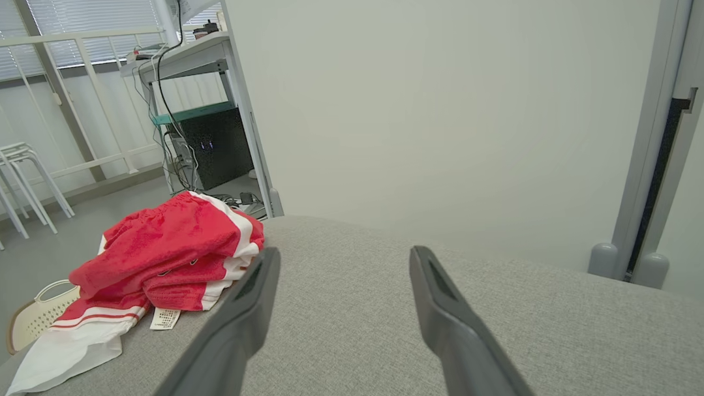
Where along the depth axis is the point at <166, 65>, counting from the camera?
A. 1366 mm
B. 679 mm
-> A.
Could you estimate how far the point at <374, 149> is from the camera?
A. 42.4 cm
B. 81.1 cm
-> B.
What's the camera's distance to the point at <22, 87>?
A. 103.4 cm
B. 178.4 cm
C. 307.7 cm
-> B.
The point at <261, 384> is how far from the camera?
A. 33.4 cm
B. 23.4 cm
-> B.
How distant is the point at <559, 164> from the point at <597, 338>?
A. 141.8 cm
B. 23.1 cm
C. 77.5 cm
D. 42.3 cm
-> D.
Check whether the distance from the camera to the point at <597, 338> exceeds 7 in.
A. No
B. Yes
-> B.
